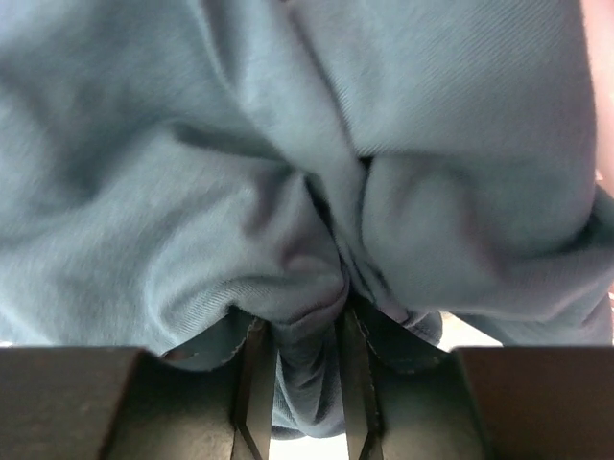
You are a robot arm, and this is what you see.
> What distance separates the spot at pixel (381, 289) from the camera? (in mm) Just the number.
112
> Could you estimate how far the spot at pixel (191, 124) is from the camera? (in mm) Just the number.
101
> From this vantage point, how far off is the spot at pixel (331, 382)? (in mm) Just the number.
121
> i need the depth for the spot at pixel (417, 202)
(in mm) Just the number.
96
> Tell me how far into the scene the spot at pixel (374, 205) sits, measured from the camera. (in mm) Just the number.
98
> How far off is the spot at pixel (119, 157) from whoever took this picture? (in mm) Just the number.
104
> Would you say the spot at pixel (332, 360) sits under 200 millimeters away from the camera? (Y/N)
Y
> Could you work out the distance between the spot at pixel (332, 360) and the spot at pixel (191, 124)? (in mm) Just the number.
82
